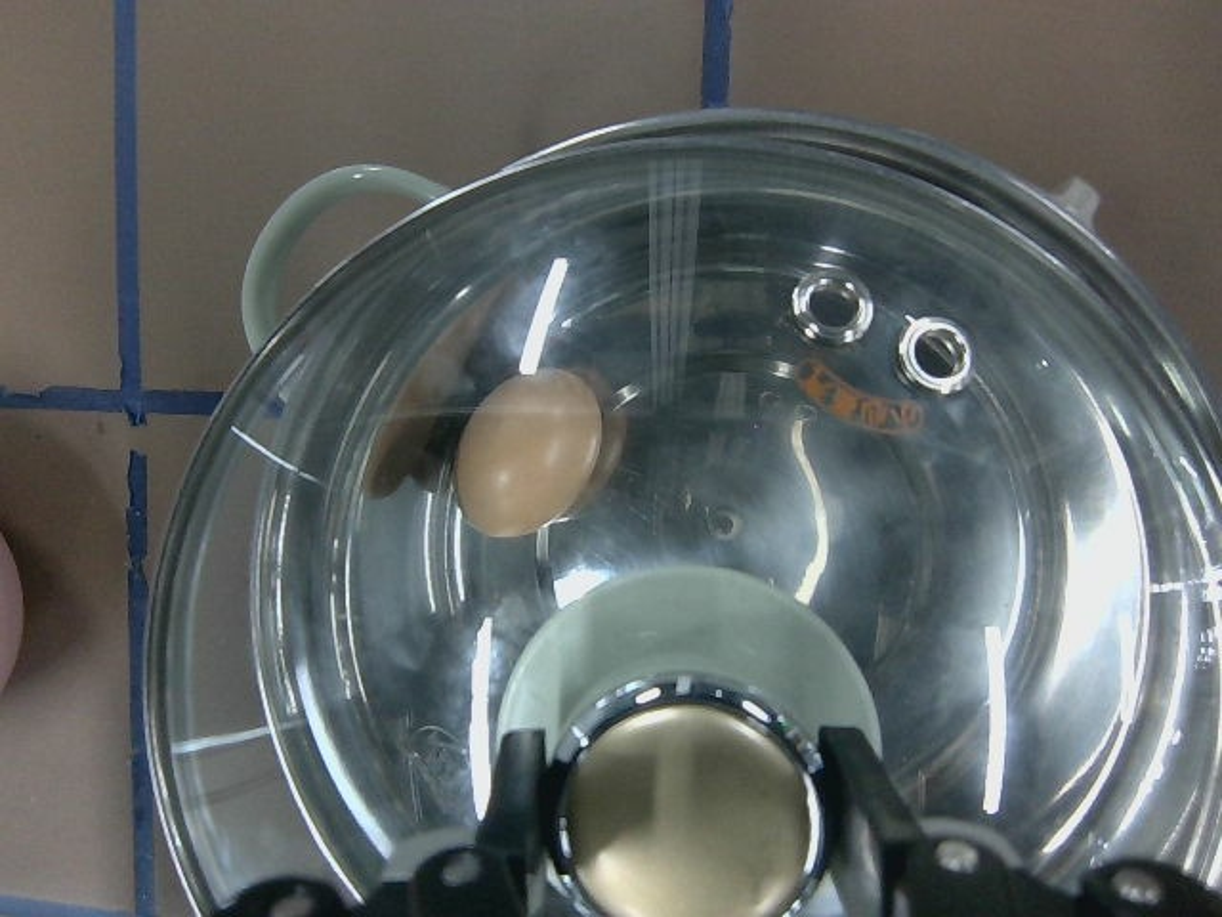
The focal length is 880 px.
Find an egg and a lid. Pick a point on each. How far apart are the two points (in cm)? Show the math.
Egg: pixel (531, 438), depth: about 27.8 cm
Lid: pixel (812, 358), depth: about 27.3 cm
Difference in the image plane: about 9.1 cm
Depth difference = 27.8 - 27.3 = 0.5 cm
Distance = sqrt(difference in the image plane^2 + depth difference^2) = sqrt(9.1^2 + 0.5^2) = 9.1 cm
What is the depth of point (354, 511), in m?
0.243
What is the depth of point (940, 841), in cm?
11.4
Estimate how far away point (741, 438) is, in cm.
29.6
